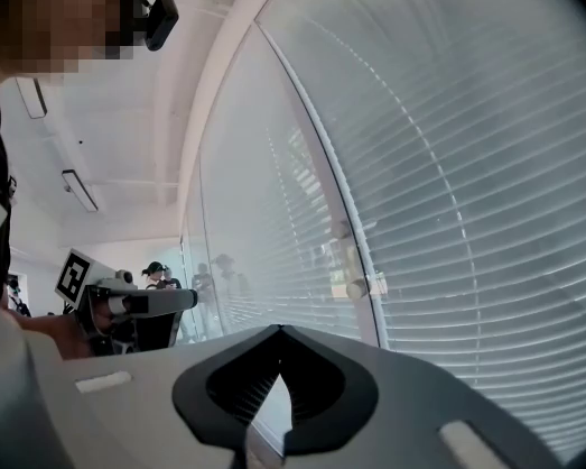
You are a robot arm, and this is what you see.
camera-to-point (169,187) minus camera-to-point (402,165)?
Point (169,187) sits 277.2 centimeters further back.
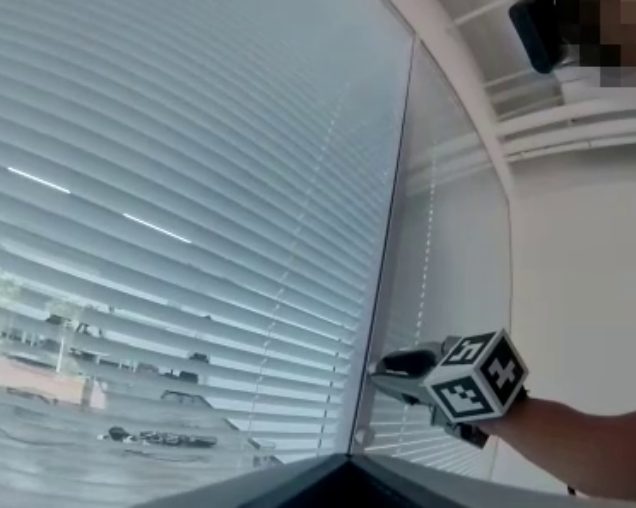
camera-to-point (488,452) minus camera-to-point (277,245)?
Point (488,452) sits 36.5 centimeters further back.
